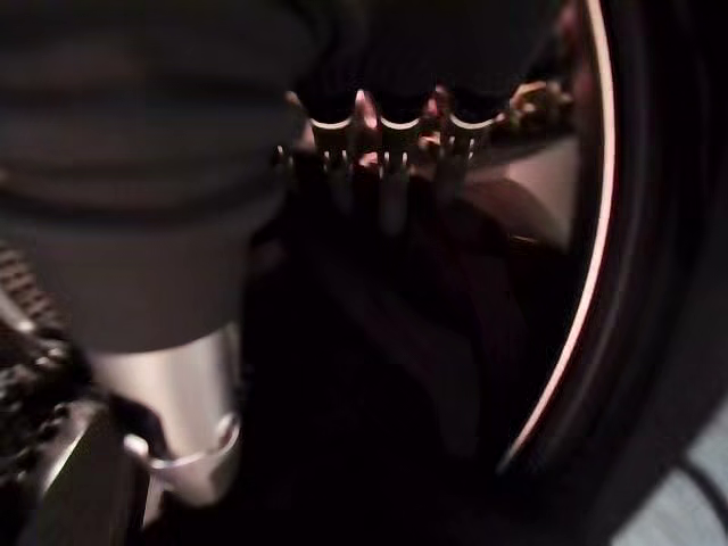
<question>camera to point x=21, y=35 distance pls</question>
<answer>It's roughly 3.6cm from the lens.</answer>
<question>Which is the more distant of point x=607, y=464 and point x=96, y=305?</question>
<answer>The more distant is point x=607, y=464.</answer>
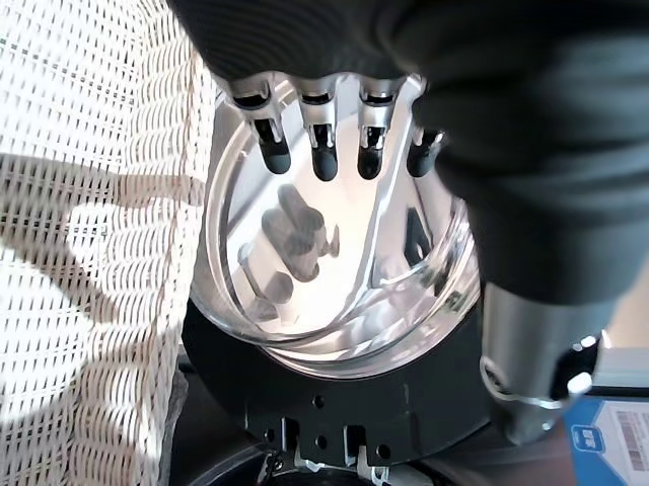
<question>camera to point x=401, y=390 distance pls</question>
<answer>It's roughly 23.2cm from the lens.</answer>
<question>Which is the more distant of point x=588, y=454 and point x=267, y=133?</question>
<answer>The more distant is point x=588, y=454.</answer>
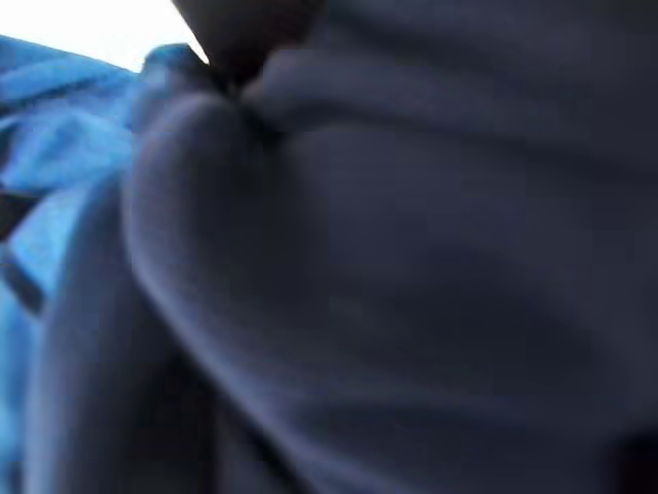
<question>camera to point x=197, y=177 distance pls</question>
<answer>It's roughly 7.5cm from the lens.</answer>
